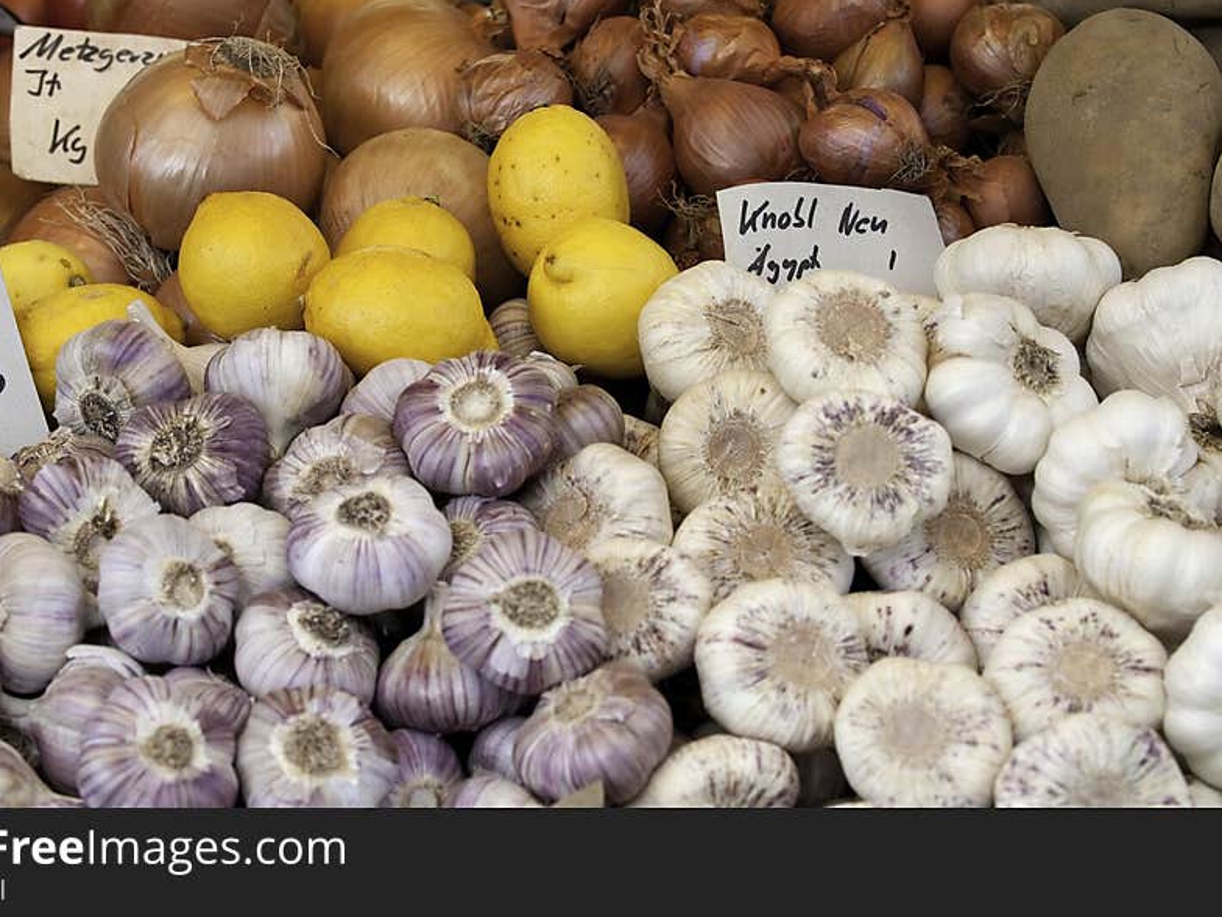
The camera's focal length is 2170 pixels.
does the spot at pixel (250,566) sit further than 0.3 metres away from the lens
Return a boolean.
True
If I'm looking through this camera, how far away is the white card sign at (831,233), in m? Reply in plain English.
In this image, the depth of the white card sign at (831,233) is roughly 0.875 metres.
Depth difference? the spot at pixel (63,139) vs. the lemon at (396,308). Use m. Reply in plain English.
Along the optical axis, the spot at pixel (63,139) is offset behind the lemon at (396,308) by 0.202 metres.
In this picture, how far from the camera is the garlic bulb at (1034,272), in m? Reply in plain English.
Along the camera's viewing axis, the garlic bulb at (1034,272) is 0.793 metres out.
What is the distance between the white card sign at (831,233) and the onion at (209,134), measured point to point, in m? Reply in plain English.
In the real scene, the white card sign at (831,233) and the onion at (209,134) are separated by 0.257 metres, point to point.
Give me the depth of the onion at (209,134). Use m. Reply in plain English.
The onion at (209,134) sits 0.891 metres from the camera.
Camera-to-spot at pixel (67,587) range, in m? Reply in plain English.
The camera's distance to the spot at pixel (67,587) comes out to 0.689 metres.
